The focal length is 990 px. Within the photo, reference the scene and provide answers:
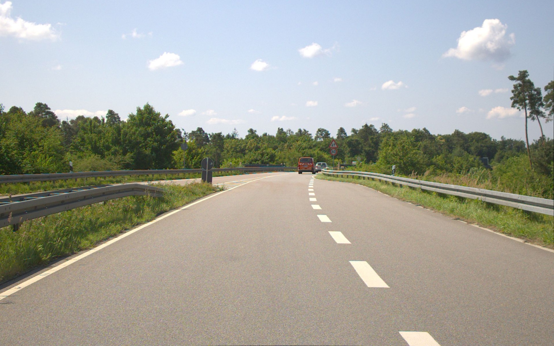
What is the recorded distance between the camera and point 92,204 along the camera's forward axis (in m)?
18.9

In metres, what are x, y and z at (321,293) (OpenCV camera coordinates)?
(0.52, 1.38, 11.06)

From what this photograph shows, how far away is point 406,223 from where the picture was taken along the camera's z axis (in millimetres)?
23363

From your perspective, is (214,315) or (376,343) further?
(214,315)

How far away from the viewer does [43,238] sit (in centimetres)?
1485

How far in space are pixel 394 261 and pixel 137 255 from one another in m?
3.92

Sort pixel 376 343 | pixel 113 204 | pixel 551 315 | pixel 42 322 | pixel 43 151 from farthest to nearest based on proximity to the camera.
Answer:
1. pixel 43 151
2. pixel 113 204
3. pixel 551 315
4. pixel 42 322
5. pixel 376 343

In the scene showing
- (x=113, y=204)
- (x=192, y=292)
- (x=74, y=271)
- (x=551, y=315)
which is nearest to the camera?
(x=551, y=315)

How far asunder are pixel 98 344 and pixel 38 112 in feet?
172

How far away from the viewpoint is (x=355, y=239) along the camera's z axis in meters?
18.5

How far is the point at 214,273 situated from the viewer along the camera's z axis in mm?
12956

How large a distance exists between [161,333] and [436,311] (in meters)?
2.99

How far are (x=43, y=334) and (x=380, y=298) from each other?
391 cm

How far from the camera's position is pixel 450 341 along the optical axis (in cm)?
833

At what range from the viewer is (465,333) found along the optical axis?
28.7ft

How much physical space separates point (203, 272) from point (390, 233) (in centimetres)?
784

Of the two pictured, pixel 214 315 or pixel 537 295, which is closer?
pixel 214 315

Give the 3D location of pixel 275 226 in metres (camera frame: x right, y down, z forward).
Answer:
(0.01, 1.24, 21.47)

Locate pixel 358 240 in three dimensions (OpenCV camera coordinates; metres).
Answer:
(1.54, 1.30, 18.30)

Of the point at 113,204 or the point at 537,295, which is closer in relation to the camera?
the point at 537,295

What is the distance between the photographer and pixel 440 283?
39.8 ft

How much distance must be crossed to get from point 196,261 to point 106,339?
20.0 ft

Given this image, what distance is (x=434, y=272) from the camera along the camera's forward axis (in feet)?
44.0
